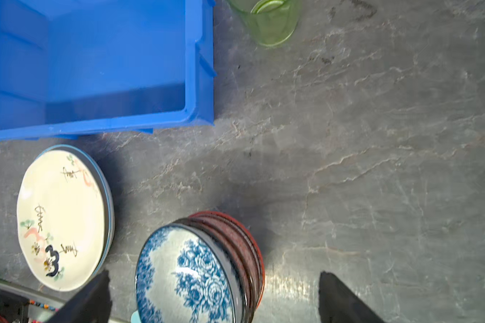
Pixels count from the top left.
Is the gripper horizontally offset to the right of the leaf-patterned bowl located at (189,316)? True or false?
True
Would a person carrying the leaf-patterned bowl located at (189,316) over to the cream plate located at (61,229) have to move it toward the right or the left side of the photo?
Left
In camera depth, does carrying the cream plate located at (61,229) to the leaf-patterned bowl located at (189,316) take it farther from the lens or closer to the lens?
Closer
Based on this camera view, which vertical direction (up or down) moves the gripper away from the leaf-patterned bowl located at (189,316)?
Up
